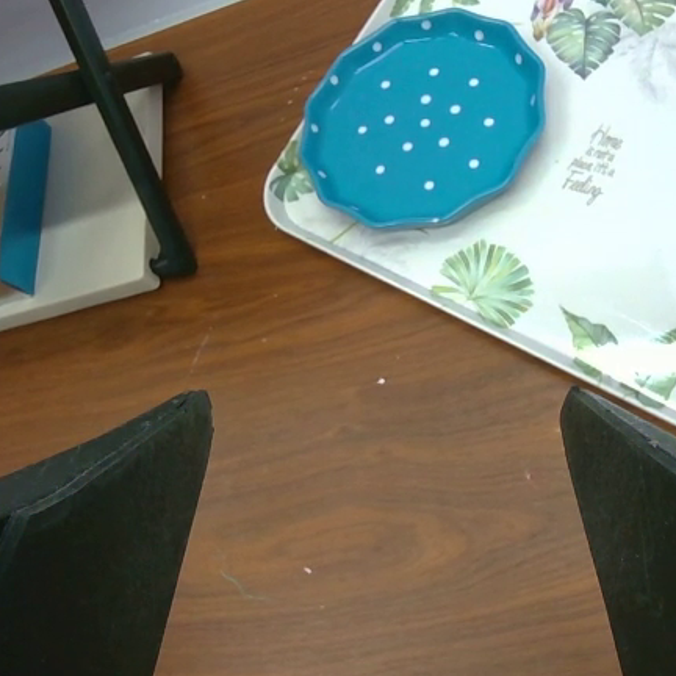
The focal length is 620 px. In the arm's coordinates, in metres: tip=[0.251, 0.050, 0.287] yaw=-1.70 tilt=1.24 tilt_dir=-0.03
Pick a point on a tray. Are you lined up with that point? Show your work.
Tray: pixel (656, 257)
Where the gripper would land, going straight down: (515, 497)
Gap right in the picture: about 0.105 m
Gap up in the picture: about 0.151 m
Picture right, in the arm's axes = (cos(yaw), sin(yaw)) = (cos(-1.70), sin(-1.70)) = (-0.129, -0.992)
Picture up, in the arm's axes = (-sin(yaw), cos(yaw)) = (0.992, -0.129)
Move = gap right * picture right + gap up * picture up = 0.105 * (-0.129, -0.992) + 0.151 * (0.992, -0.129) = (0.136, -0.124) m
Goal = tip + move = (0.251, 0.050) + (0.136, -0.124) = (0.387, -0.074) m
Distance to move = sqrt(0.136^2 + (-0.124)^2) = 0.184 m
Lined up (within 0.02 m)? 0.184 >= 0.02, so no
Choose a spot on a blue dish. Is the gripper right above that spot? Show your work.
Blue dish: pixel (424, 119)
Where the gripper would land, going straight down: (515, 497)
Gap right in the picture: about -0.047 m
Gap up in the picture: about 0.285 m
Picture right, in the arm's axes = (cos(yaw), sin(yaw)) = (cos(-1.70), sin(-1.70)) = (-0.129, -0.992)
Picture up, in the arm's axes = (-sin(yaw), cos(yaw)) = (0.992, -0.129)
Move = gap right * picture right + gap up * picture up = -0.047 * (-0.129, -0.992) + 0.285 * (0.992, -0.129) = (0.289, 0.010) m
Goal = tip + move = (0.251, 0.050) + (0.289, 0.010) = (0.540, 0.060) m
Distance to move = sqrt(0.289^2 + 0.010^2) = 0.289 m
Lined up (within 0.02 m)? 0.289 >= 0.02, so no
